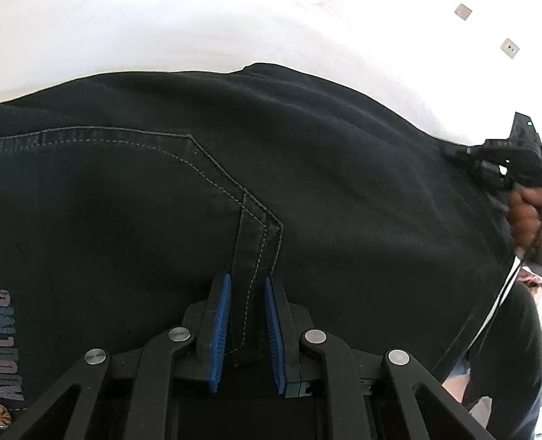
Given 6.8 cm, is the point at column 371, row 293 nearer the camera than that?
no
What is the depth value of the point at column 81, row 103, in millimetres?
Depth: 132 mm.
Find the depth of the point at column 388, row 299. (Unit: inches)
6.0 in from the camera.
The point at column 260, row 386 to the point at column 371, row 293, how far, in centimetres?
About 8.1 cm apart.
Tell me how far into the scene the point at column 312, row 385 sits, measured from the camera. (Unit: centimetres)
Depth: 6.9 cm.
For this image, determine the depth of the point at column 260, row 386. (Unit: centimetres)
11.0 cm from the camera.
